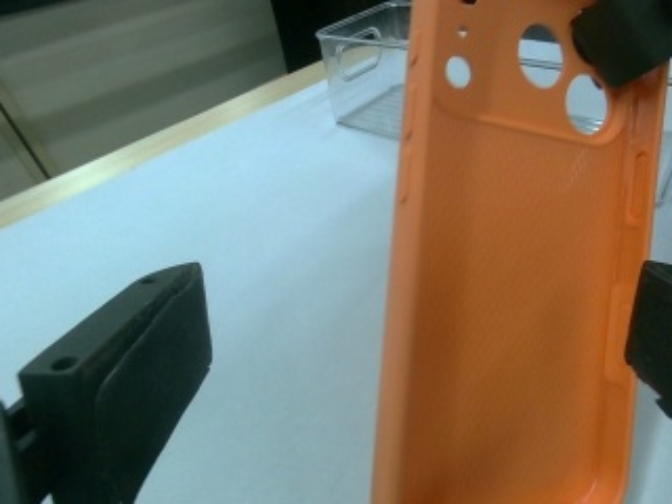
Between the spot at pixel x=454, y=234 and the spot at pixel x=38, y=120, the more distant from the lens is the spot at pixel x=38, y=120.
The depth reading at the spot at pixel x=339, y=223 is 0.279 m.
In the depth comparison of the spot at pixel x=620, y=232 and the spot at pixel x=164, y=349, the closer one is the spot at pixel x=164, y=349.
